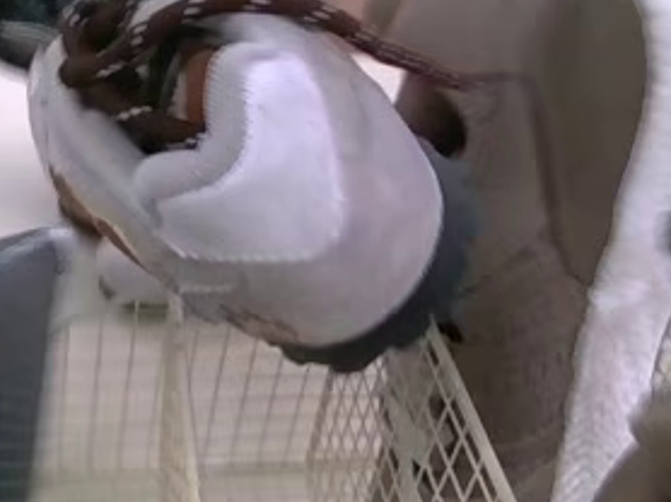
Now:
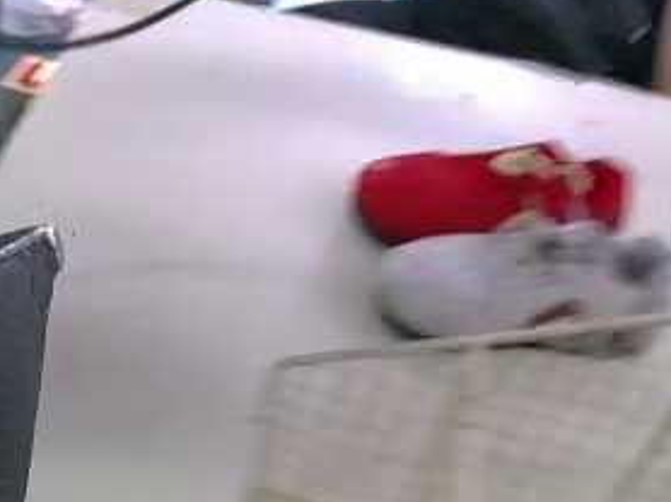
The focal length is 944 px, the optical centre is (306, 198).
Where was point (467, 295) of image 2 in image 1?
hidden
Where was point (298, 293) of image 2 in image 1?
hidden
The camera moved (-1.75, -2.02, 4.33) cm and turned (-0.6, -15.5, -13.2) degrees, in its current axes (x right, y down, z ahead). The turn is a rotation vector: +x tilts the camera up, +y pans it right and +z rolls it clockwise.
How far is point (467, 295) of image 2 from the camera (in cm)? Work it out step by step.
Same point in image 1: hidden, so can't triangulate
Depth ≈ 47.2 cm
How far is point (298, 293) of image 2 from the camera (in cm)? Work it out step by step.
Same point in image 1: hidden, so can't triangulate
Depth ≈ 50.6 cm
